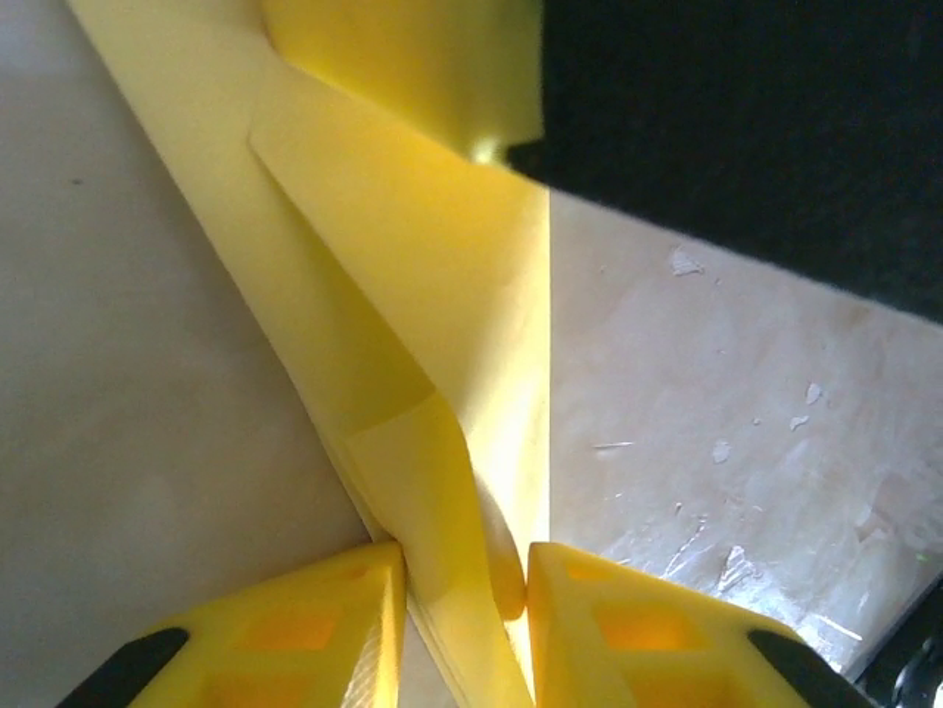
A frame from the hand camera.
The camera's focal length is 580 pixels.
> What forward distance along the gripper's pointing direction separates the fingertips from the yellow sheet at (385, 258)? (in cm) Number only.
1.1
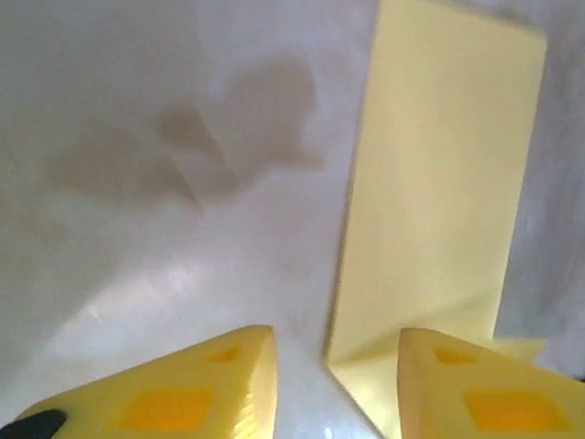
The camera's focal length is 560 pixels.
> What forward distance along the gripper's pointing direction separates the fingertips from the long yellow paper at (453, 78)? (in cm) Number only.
9.2
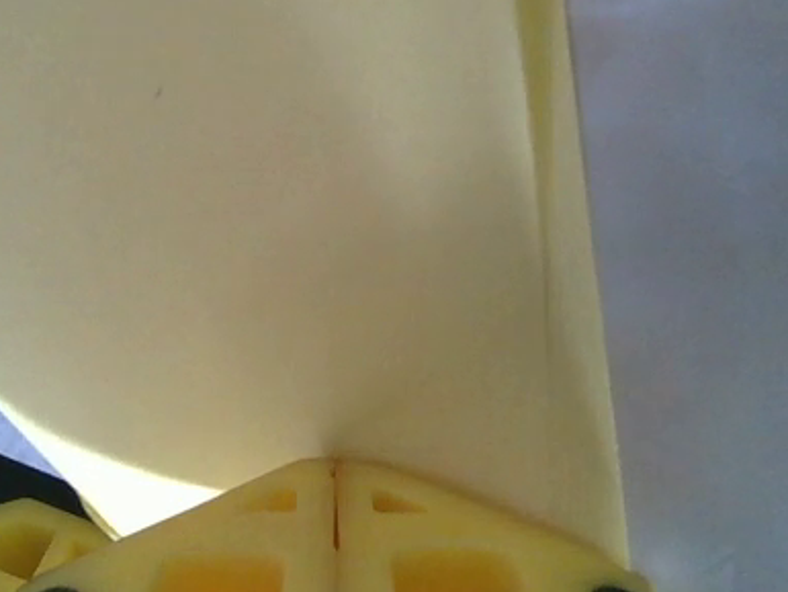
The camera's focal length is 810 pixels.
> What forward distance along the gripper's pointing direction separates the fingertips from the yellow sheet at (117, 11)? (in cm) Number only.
1.3
